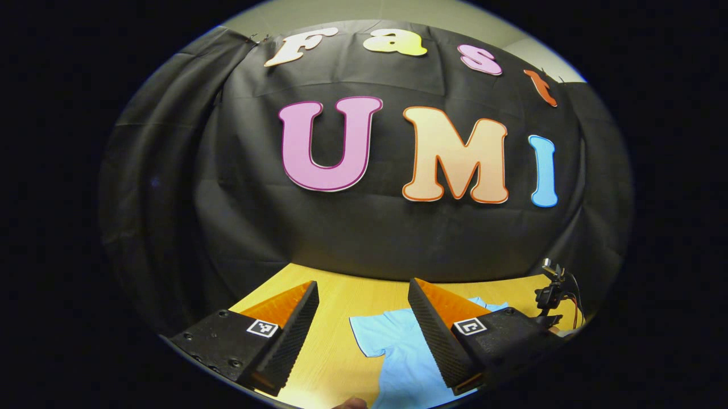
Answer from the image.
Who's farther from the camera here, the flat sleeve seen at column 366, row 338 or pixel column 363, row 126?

Comparing how far the flat sleeve seen at column 366, row 338 and pixel column 363, row 126 are from the camera, the farther is pixel column 363, row 126.

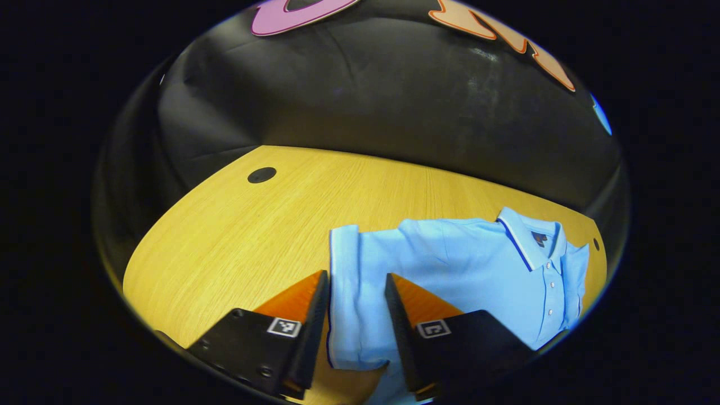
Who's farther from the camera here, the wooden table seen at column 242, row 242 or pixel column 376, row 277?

Comparing how far the wooden table seen at column 242, row 242 and pixel column 376, row 277 are from the camera, the farther is the wooden table seen at column 242, row 242.

